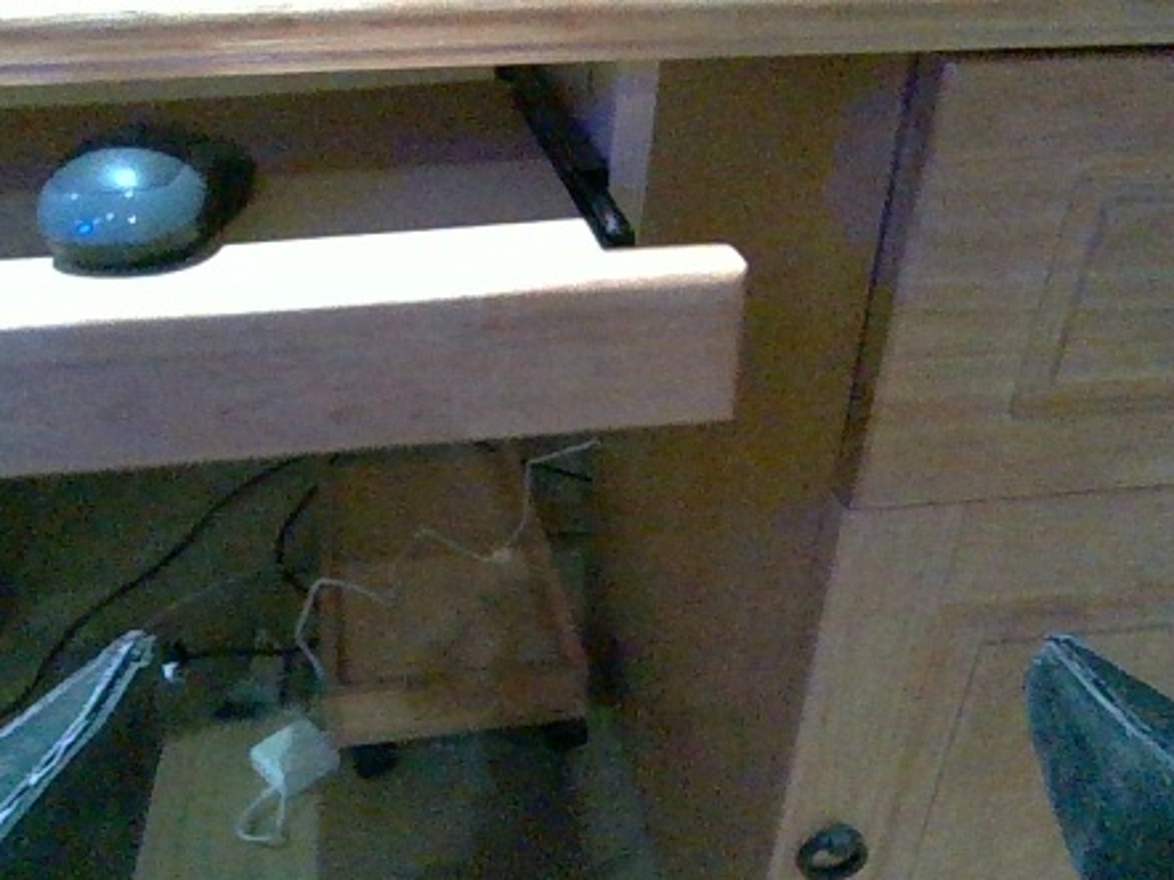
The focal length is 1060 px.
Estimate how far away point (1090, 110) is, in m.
0.384
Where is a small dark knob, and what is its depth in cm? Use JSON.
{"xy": [832, 854], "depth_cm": 60.6}
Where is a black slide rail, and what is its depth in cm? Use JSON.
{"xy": [569, 147], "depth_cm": 37.6}
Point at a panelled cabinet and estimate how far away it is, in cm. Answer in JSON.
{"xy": [1085, 344], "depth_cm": 43.8}
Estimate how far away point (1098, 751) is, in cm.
9.0
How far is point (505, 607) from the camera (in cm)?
109.2
